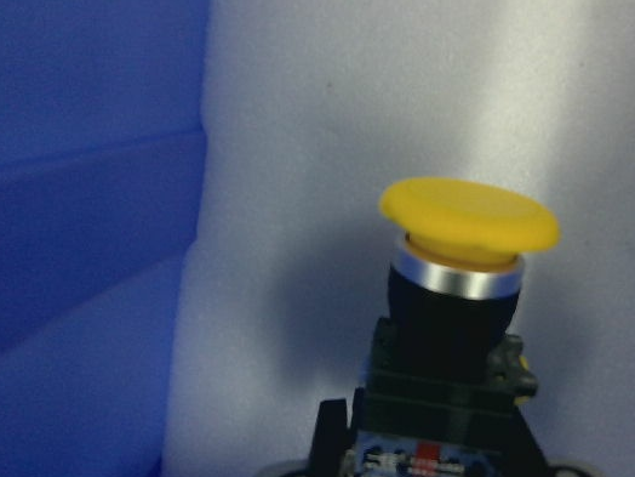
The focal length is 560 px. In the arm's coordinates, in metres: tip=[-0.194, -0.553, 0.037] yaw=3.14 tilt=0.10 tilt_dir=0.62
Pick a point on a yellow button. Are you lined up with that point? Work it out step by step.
Yellow button: at (458, 221)
Where the gripper would land: (417, 433)
Offset right in the picture ≈ 0.011 m
Offset up in the picture ≈ 0.063 m
Picture right, in the arm's axes = (cos(yaw), sin(yaw)) = (cos(3.14), sin(3.14)) = (-1.000, 0.002)
Picture up, in the arm's axes = (-sin(yaw), cos(yaw)) = (-0.002, -1.000)
Move = offset right × picture right + offset up × picture up = 0.011 × (-1.000, 0.002) + 0.063 × (-0.002, -1.000) = (-0.011, -0.063) m
Target = tip + move = (-0.194, -0.553) + (-0.011, -0.063) = (-0.205, -0.616) m
Distance to move = √((-0.011)² + (-0.063)²) = 0.064 m
Lined up (within 0.02 m)? 0.064 ≥ 0.02, so no
